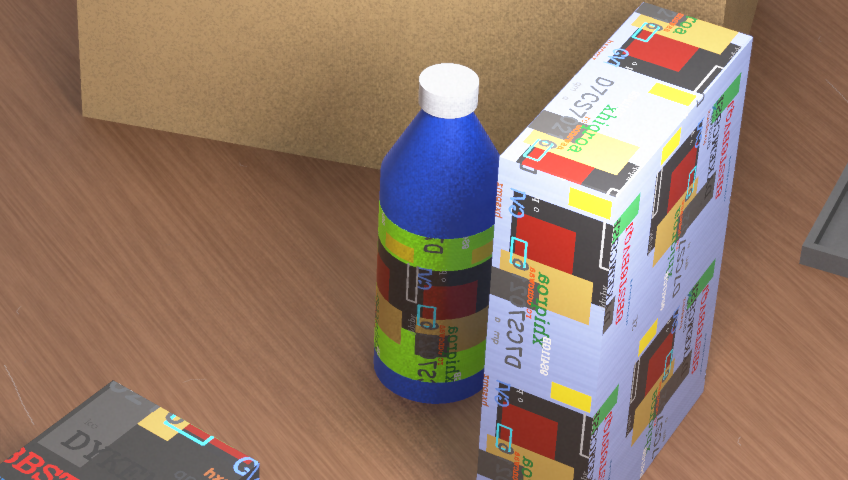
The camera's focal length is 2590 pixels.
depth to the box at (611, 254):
1.17 m
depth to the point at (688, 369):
1.36 m
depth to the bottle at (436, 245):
1.32 m
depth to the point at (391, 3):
1.48 m
